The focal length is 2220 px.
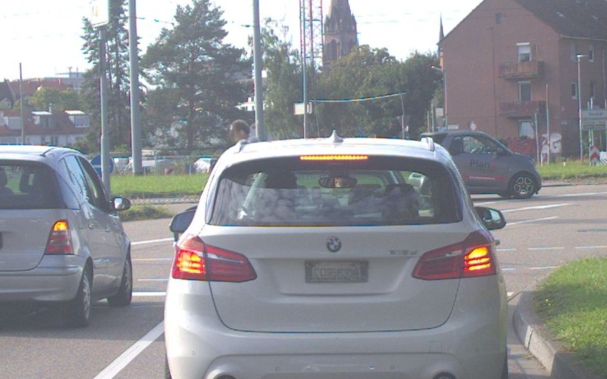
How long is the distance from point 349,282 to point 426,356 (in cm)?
53

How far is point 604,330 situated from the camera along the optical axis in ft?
52.1

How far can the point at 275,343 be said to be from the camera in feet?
35.7

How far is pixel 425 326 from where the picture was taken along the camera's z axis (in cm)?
1094

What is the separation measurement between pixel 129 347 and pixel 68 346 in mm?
597

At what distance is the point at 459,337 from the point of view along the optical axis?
10918 mm

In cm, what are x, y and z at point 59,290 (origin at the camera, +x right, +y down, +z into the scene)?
(-200, 82, 1835)

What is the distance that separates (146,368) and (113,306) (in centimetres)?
571

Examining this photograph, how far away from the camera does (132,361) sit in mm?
15932

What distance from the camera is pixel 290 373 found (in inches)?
428

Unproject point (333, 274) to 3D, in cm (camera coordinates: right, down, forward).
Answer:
(15, 42, 1099)

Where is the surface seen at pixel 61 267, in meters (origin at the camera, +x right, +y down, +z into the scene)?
(-2.01, 0.64, 18.48)

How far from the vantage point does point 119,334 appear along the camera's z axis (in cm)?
1837

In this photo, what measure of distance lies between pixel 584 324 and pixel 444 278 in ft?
18.4

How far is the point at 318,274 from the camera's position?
10987mm

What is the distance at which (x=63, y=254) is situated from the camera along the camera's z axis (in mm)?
18487
